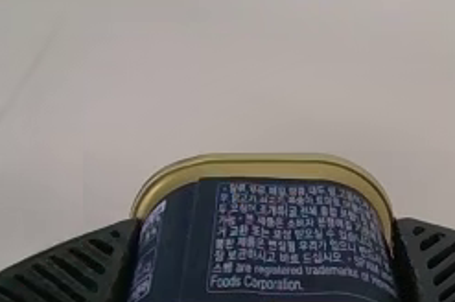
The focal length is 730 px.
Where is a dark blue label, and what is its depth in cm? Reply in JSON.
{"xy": [227, 240], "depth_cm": 10.6}
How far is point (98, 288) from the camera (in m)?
0.102
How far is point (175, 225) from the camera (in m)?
0.110
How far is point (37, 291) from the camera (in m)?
0.100
